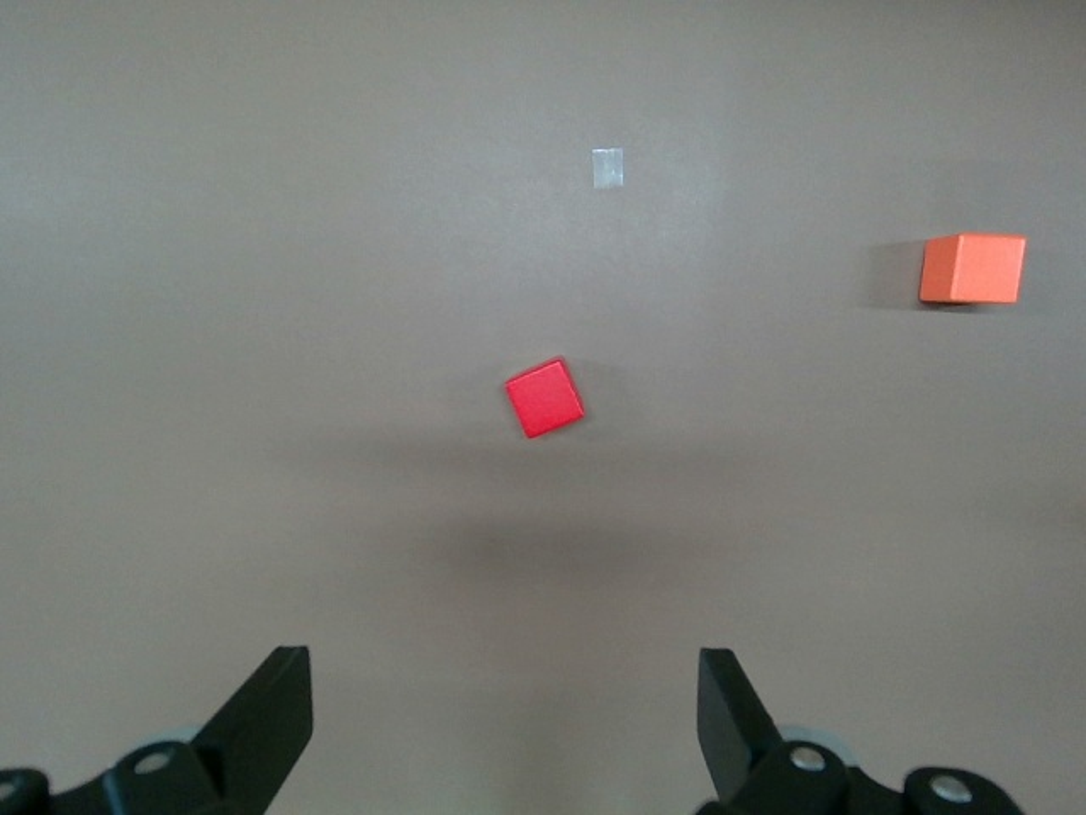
What's the z-distance of the orange cube from the camera in millimeters? Roughly is fine.
The orange cube has a depth from the camera of 483mm.
What's the z-distance of the red block from the camera in millimeters? Roughly is fine.
The red block has a depth from the camera of 518mm.
How wide is the red block from the gripper's point of view in millimeters? Roughly is fine.
The red block is approximately 54mm in width.
